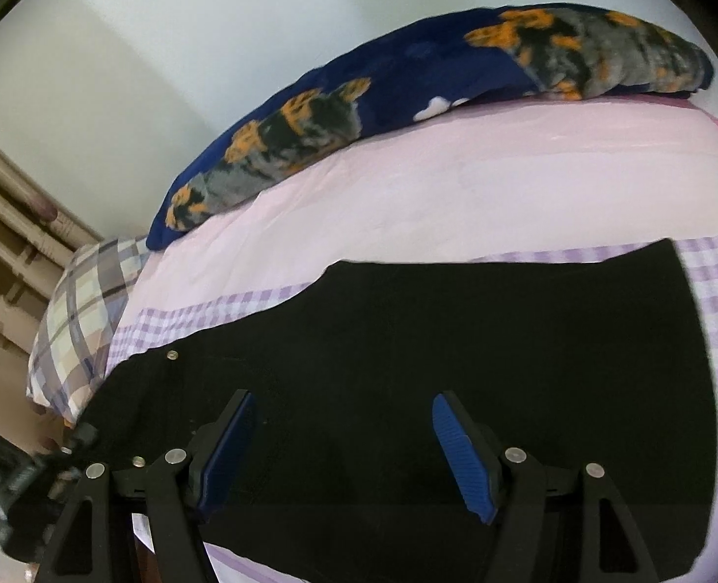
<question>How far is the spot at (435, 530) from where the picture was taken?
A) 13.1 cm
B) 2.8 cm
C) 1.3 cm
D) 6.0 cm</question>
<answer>A</answer>
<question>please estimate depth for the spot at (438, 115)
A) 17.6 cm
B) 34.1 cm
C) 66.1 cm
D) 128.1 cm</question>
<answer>B</answer>
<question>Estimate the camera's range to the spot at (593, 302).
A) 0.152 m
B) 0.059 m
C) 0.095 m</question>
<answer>A</answer>
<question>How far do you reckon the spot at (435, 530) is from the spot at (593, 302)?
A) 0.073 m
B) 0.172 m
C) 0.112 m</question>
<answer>B</answer>
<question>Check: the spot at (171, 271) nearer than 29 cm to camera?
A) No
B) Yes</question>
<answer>A</answer>
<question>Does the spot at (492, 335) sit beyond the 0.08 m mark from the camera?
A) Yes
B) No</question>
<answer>A</answer>
